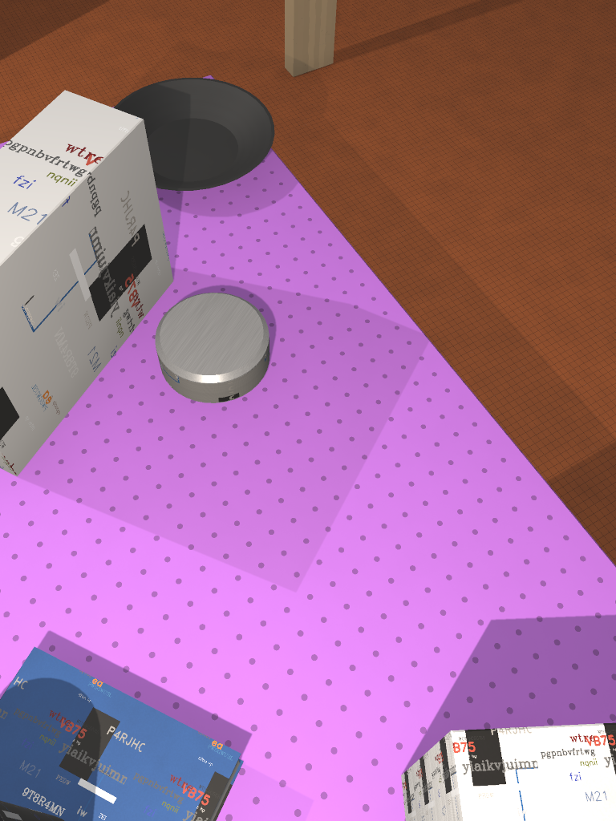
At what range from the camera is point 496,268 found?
4.993 feet

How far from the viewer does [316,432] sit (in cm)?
56.5

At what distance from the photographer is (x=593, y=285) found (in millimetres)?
1505

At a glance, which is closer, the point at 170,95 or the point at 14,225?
the point at 14,225

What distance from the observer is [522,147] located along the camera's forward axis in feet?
5.62

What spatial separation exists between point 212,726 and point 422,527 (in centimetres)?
18.8

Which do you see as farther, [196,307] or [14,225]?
[196,307]

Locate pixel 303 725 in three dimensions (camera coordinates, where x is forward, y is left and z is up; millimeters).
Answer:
(458, 3, -190)

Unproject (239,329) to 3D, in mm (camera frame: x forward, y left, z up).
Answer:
(570, 51, 61)

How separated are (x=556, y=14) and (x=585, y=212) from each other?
2.385 feet

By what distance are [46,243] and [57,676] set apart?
0.838 ft

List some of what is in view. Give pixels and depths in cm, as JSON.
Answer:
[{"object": "can", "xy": [212, 347], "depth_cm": 56.0}]

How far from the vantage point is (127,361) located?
595 millimetres

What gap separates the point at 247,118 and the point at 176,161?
83mm

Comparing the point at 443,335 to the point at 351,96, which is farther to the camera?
the point at 351,96

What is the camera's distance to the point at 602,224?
159.3 centimetres

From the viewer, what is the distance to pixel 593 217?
1.60 m

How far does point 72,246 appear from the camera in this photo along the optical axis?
1.600 feet
